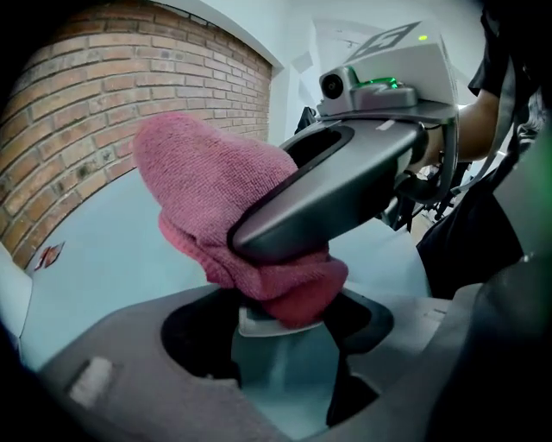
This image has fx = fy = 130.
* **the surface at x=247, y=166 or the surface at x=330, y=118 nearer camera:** the surface at x=247, y=166
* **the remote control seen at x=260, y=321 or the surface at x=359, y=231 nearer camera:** the remote control seen at x=260, y=321
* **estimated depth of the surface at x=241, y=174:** 6.2 cm
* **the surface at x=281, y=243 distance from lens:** 6.4 cm
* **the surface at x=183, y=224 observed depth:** 6.2 cm
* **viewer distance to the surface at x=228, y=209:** 6.5 cm
